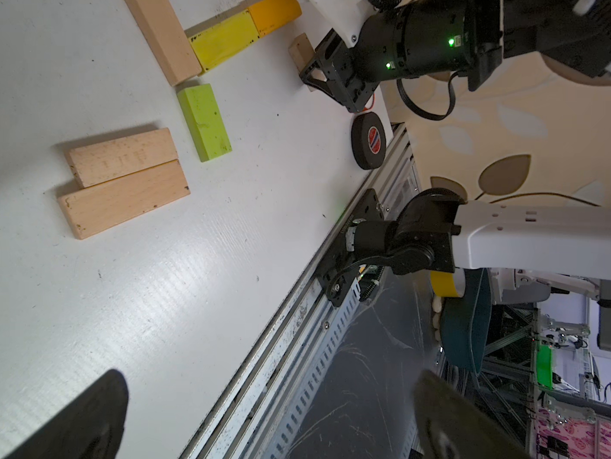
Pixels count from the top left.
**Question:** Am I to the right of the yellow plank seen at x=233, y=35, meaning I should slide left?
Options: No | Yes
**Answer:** Yes

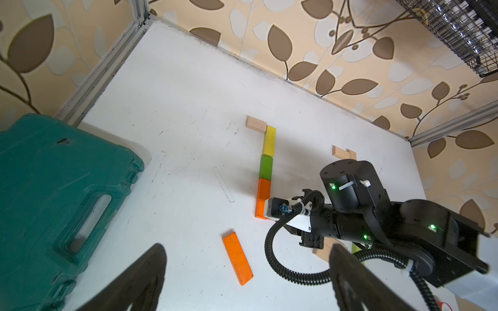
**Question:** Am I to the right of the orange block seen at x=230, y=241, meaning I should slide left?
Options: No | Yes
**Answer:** Yes

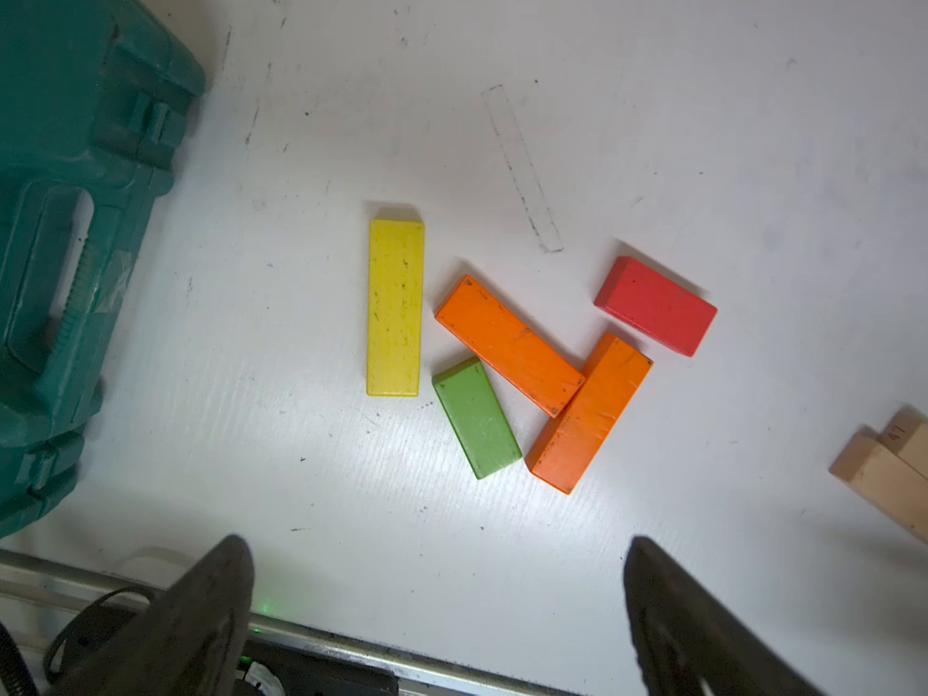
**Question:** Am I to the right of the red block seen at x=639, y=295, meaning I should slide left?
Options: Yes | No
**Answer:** No

